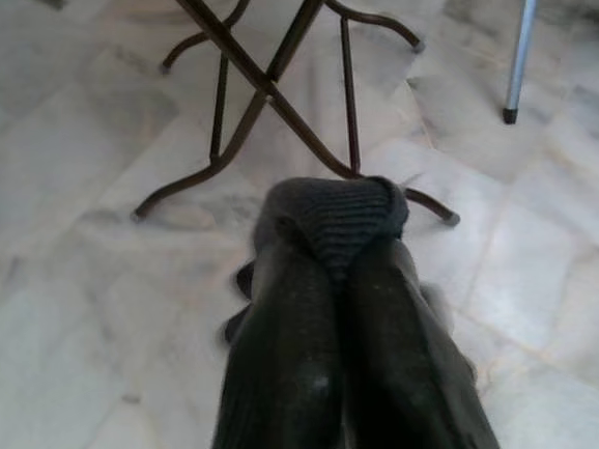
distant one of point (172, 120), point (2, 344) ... point (172, 120)
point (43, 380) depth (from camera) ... 764 mm
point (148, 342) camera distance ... 773 mm
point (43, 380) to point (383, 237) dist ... 886 mm
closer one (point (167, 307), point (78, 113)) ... point (167, 307)
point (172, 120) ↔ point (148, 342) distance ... 503 mm
